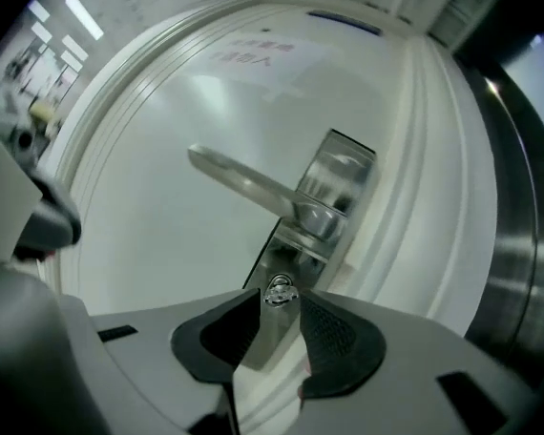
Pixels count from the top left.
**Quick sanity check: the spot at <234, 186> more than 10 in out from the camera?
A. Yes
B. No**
B. No

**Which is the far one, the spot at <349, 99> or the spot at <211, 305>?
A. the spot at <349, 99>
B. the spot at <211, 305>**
A. the spot at <349, 99>

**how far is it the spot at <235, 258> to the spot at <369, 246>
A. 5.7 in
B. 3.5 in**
A. 5.7 in

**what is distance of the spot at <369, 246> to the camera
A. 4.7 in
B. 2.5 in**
A. 4.7 in

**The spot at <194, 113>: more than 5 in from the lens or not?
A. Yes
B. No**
A. Yes

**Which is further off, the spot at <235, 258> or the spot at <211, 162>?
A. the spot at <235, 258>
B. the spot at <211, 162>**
A. the spot at <235, 258>

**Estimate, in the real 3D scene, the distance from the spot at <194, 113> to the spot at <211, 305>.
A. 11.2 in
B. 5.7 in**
A. 11.2 in

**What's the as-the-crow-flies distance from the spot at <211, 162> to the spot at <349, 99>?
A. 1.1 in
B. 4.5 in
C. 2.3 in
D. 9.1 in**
D. 9.1 in

